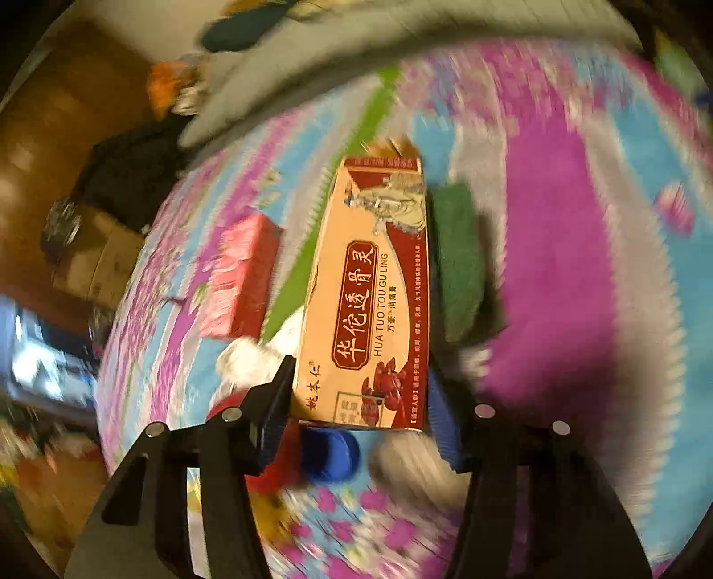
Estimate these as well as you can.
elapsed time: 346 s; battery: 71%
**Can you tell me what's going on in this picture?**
A black two-fingered gripper holds a tall box with Chinese writing above a colourful striped, floral cloth scattered with other small items.

**What's the camera's distance to pixel [488, 101]?**
~22.7 cm

**From where this photo was taken, how far away is the pink box at [238, 276]?**
~25.3 cm

**Now find how far the pink box at [238, 276] is from the blue cap at [332, 454].**
~18.7 cm

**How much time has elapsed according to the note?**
The elapsed time is 346 s.

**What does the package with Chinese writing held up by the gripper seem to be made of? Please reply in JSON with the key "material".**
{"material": "cardboard"}

**Find the difference in distance from the camera, the green sponge at [459, 258] versus the long orange-and-red medicine box at [370, 285].**
~2.6 cm

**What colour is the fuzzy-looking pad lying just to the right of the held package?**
The pad is dark green.

